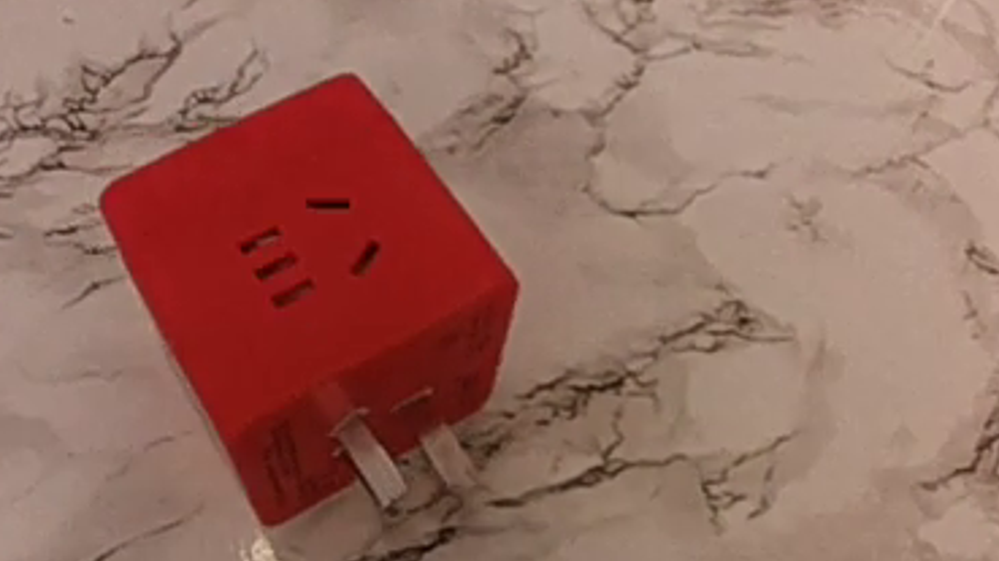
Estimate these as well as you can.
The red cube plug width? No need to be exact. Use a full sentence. The width across the red cube plug works out to 6 centimetres.
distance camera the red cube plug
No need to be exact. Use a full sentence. The camera depth at the red cube plug is 16 centimetres.
